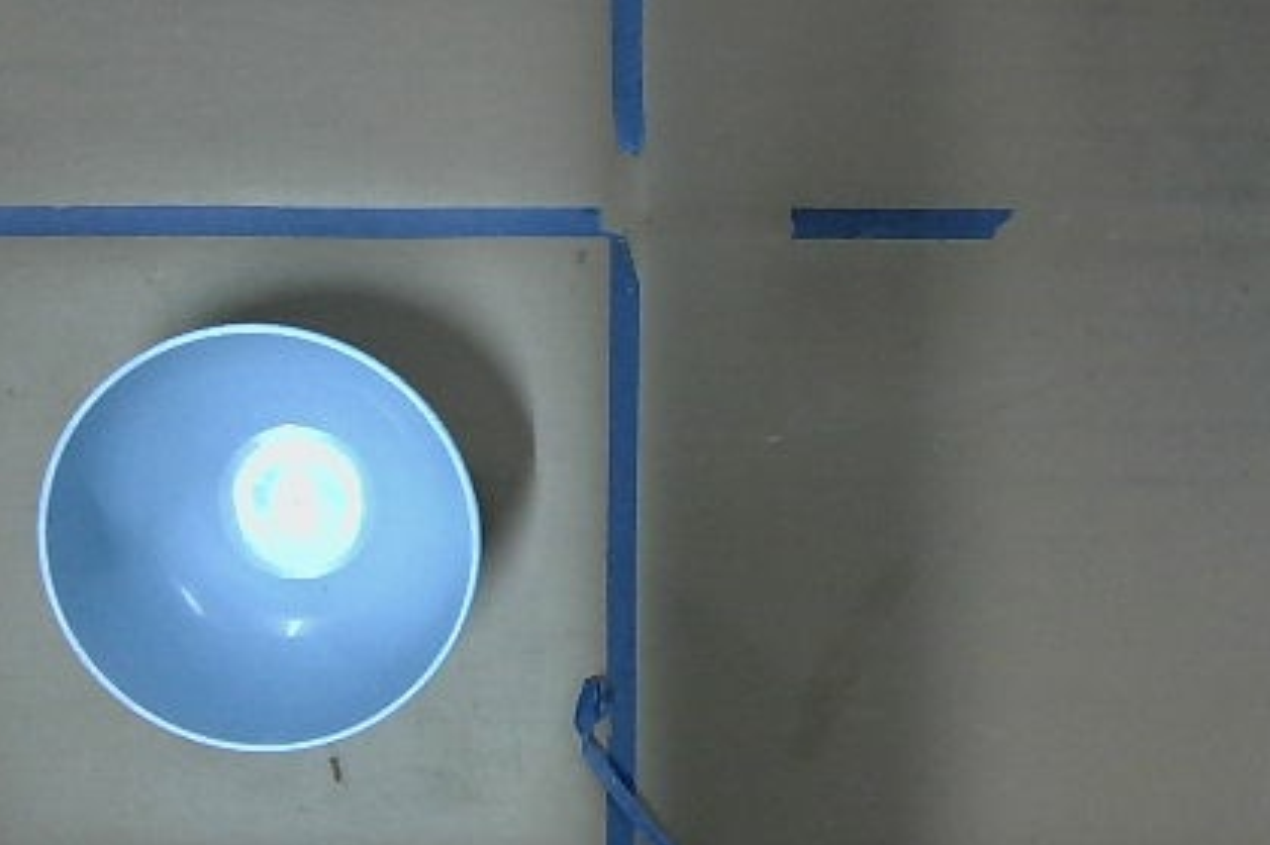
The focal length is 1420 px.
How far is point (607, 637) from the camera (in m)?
0.48
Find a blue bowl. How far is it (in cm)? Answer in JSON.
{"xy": [259, 507], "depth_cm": 46.5}
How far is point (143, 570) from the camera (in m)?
0.45
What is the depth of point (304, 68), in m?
0.45
